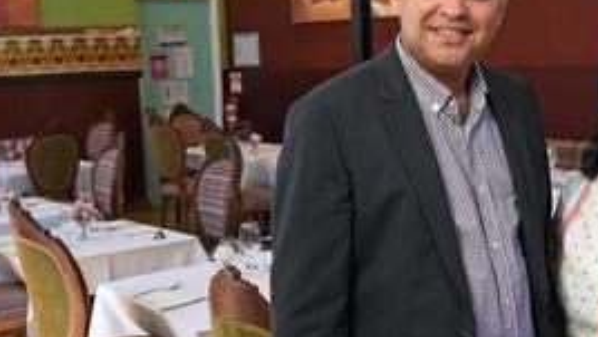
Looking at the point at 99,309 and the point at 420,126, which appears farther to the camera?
the point at 99,309

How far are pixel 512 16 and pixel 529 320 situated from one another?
18.6ft

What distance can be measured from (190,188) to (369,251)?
19.8 feet

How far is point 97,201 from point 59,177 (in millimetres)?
1224

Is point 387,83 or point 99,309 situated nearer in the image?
point 387,83

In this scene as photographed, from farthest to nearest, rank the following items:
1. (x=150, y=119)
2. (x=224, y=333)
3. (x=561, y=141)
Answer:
(x=150, y=119) → (x=561, y=141) → (x=224, y=333)

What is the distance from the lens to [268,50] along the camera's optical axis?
9373 millimetres

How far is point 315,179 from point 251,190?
5.57m

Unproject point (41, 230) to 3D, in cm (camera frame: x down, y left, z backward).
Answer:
(21, 88, -320)

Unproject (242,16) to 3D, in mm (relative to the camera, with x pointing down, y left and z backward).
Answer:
(-1560, 584, -9663)

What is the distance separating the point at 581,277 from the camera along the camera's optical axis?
1688mm

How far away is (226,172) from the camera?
485cm

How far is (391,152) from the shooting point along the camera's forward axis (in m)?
1.52

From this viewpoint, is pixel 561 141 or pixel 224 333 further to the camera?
pixel 561 141

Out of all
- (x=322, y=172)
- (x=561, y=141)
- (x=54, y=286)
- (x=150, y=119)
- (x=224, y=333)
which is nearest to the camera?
(x=322, y=172)

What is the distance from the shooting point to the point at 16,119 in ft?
27.8

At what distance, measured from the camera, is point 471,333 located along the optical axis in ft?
4.95

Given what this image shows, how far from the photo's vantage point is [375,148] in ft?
4.98

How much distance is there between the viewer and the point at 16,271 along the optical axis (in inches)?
177

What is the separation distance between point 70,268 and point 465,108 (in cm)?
184

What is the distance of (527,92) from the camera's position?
5.86 ft

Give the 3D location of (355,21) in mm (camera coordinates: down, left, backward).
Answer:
(-540, -209, -3440)

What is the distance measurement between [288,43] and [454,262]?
7.73 meters
